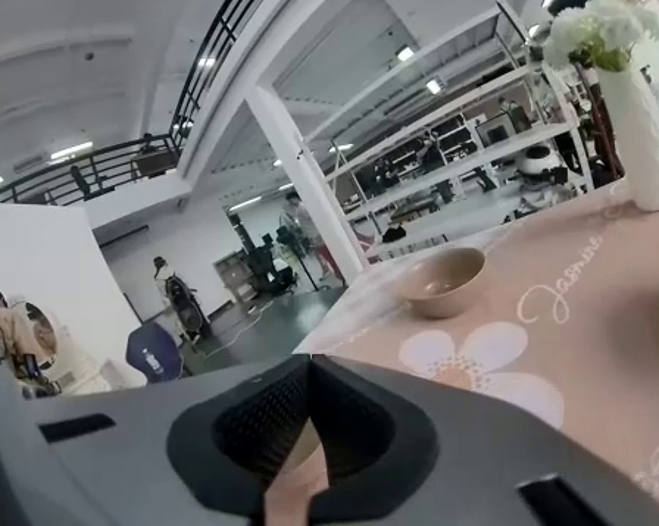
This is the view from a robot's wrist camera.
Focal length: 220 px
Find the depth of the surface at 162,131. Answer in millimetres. The camera is 5068 mm from the surface at 162,131.
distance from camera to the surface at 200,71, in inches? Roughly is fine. Maybe 83 in.
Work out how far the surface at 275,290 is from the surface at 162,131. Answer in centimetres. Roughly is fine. Somewhere around 623 cm.
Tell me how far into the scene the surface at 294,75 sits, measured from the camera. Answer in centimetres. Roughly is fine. About 221 cm.
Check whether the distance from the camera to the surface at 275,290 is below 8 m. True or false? true
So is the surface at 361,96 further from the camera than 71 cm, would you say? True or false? true
